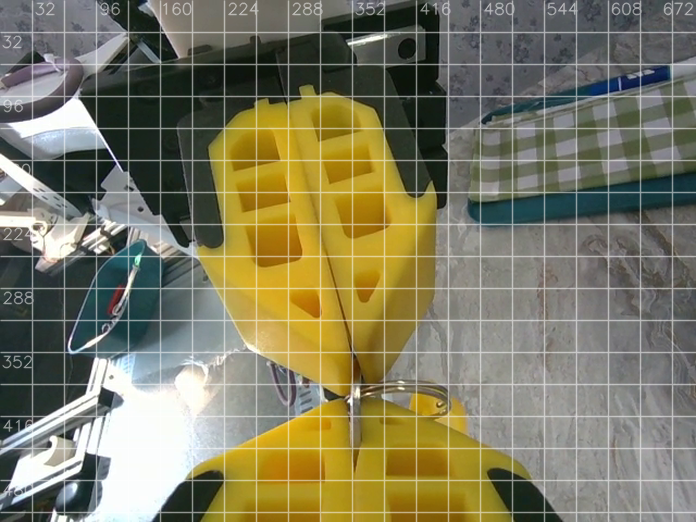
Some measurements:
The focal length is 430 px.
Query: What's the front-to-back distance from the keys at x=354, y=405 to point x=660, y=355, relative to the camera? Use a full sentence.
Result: The additional distance from the camera to point x=660, y=355, beyond the keys at x=354, y=405, is 0.296 m.
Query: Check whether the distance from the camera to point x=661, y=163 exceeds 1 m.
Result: No.
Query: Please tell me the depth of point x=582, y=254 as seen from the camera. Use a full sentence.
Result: The depth of point x=582, y=254 is 0.461 m.
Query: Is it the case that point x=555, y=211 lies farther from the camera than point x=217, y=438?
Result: No.
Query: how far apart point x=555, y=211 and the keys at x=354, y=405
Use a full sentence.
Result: The straight-line distance between point x=555, y=211 and the keys at x=354, y=405 is 0.495 m.
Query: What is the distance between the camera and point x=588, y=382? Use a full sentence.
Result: From where the picture was taken, point x=588, y=382 is about 0.390 m away.
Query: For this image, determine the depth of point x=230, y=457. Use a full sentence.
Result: From where the picture was taken, point x=230, y=457 is about 0.068 m away.
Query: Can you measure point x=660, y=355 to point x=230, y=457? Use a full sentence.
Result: Measured in 3D, the distance from point x=660, y=355 to point x=230, y=457 is 0.428 m.
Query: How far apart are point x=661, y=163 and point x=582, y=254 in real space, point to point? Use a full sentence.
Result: The 3D distance between point x=661, y=163 and point x=582, y=254 comes to 0.134 m.
